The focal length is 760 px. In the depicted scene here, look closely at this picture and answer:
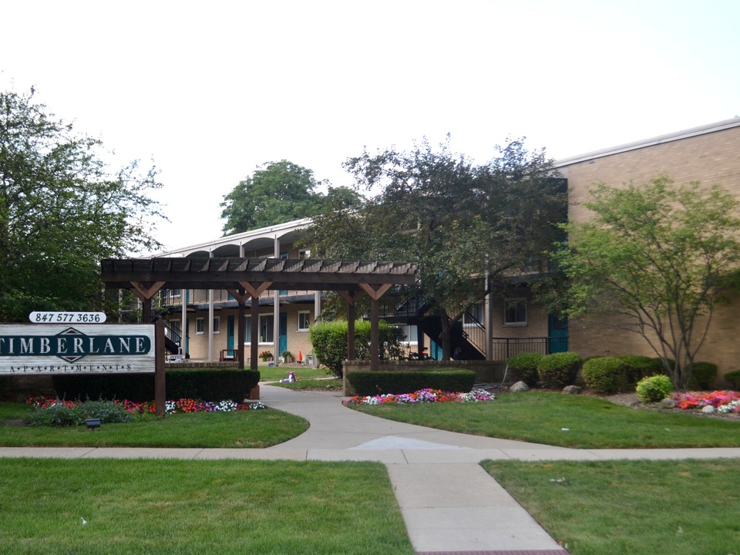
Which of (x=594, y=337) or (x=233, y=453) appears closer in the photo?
(x=233, y=453)

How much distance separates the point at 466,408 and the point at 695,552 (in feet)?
32.0

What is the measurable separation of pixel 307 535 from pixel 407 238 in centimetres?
1645

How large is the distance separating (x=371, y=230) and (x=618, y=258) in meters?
7.84

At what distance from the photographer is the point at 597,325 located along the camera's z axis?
21783 millimetres

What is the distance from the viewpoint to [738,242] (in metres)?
17.8

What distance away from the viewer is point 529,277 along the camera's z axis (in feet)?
74.1

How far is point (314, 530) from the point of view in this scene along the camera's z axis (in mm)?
6624

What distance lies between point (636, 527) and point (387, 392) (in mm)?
11412

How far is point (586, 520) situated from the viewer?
702cm

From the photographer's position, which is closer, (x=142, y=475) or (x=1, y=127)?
(x=142, y=475)

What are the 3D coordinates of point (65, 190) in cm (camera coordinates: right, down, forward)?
(-739, -212, 1833)

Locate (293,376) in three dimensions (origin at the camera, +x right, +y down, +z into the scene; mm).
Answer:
(-2544, 3284, 25233)

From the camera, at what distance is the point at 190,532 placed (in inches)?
258

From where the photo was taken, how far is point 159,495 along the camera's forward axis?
25.8 ft

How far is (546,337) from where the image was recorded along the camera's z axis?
24218 millimetres

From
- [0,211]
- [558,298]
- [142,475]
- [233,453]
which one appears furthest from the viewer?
[558,298]

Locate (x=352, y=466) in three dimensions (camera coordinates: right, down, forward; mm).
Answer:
(-217, 2358, 9498)

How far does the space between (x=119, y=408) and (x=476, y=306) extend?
16369 millimetres

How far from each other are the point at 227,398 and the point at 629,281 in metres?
9.60

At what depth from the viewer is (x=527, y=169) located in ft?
72.3

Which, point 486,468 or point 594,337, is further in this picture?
point 594,337

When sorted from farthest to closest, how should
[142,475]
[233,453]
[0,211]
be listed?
[0,211] → [233,453] → [142,475]
